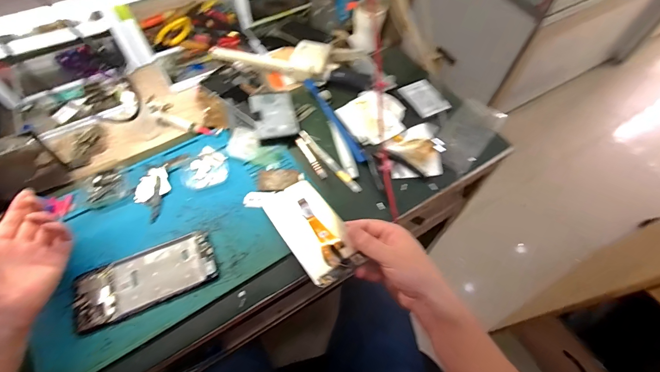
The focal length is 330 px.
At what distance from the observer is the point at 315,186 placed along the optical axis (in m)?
0.478

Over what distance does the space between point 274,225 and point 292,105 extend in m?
0.213

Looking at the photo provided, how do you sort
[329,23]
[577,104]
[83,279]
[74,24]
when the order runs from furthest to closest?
[577,104], [329,23], [74,24], [83,279]

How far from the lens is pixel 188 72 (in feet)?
1.996

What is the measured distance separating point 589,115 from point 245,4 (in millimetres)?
1831

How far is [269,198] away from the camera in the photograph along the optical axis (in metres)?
0.472

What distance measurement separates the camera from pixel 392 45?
62.8 centimetres

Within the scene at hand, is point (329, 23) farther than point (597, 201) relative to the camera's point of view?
No

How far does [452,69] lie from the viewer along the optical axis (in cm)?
130.4

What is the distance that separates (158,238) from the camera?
1.423 feet

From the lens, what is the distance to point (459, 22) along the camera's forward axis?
121.1 cm

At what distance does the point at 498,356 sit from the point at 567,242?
1.168 metres

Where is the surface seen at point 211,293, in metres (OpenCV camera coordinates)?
(-0.145, 0.131, 0.400)

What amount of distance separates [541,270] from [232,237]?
4.238 feet

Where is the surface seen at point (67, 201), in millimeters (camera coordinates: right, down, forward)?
(-363, 22, 453)

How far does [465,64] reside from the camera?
4.086 ft

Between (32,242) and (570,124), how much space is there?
6.840 ft

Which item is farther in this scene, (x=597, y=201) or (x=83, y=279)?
(x=597, y=201)

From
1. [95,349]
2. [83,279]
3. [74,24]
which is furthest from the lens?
[74,24]

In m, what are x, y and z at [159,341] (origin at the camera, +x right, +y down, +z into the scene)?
(-0.192, 0.175, 0.369)

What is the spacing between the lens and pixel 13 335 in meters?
0.311

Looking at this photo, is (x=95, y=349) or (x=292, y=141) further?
(x=292, y=141)

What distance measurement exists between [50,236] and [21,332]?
0.106 meters
